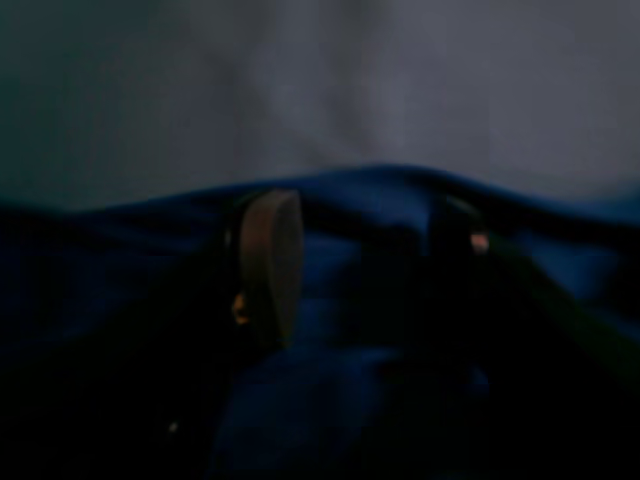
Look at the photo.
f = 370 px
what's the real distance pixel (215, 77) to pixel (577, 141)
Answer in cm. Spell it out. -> fourteen centimetres
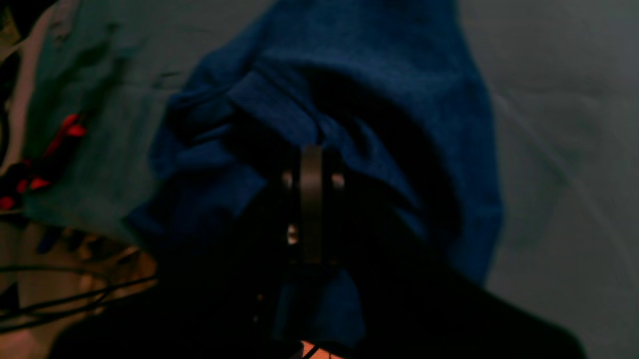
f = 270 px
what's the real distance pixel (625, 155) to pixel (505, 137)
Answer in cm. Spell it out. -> five centimetres
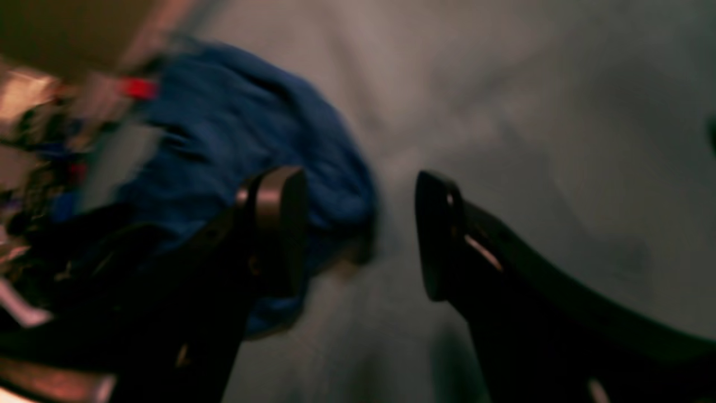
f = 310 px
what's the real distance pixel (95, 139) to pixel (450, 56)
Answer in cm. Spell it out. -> seventy-one centimetres
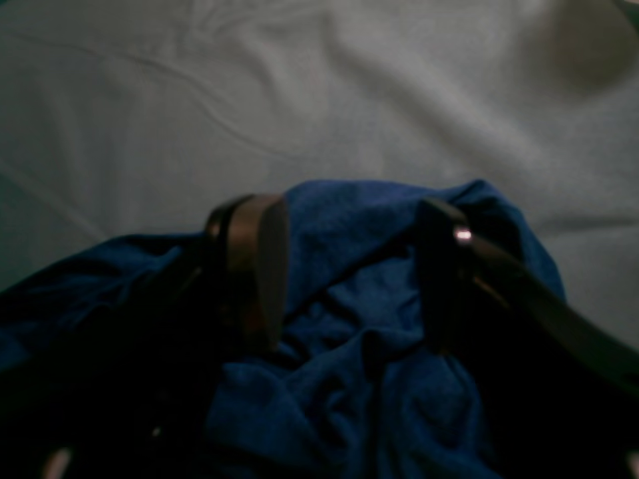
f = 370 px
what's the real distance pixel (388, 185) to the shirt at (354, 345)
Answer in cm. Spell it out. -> ten centimetres
